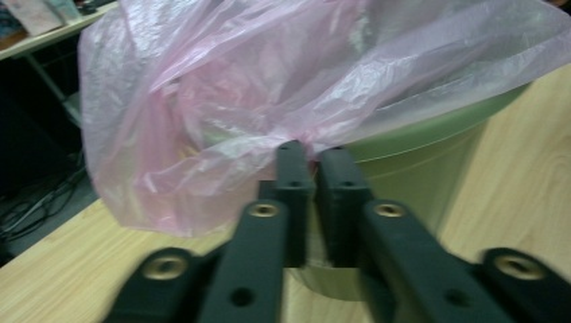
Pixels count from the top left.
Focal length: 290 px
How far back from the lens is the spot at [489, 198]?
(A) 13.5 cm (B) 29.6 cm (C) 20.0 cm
B
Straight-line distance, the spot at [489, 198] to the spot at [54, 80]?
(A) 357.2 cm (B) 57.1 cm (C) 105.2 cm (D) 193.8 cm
D
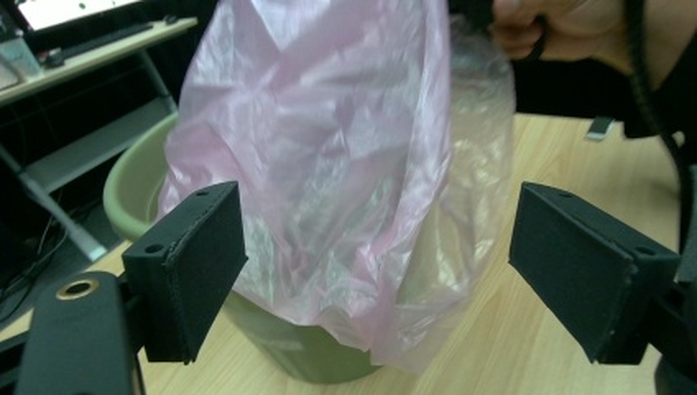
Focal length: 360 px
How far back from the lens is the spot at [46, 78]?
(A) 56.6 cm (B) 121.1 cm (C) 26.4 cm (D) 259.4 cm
B
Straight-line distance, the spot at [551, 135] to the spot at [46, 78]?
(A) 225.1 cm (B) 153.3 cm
B
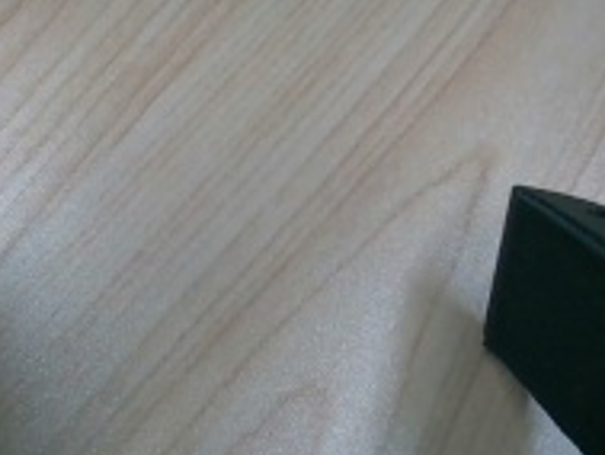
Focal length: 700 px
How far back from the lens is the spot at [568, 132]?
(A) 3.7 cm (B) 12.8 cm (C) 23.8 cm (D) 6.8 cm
B
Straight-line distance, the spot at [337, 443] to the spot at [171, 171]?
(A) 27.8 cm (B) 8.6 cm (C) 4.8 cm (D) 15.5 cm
C
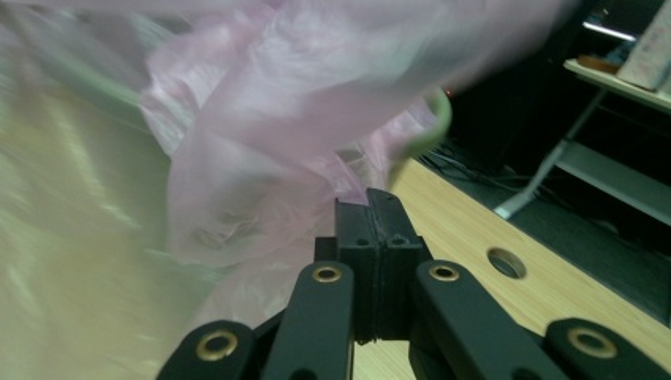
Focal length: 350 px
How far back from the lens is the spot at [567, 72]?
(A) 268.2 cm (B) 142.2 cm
B
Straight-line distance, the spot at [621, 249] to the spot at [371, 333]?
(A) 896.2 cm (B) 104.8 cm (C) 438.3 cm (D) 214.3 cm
D
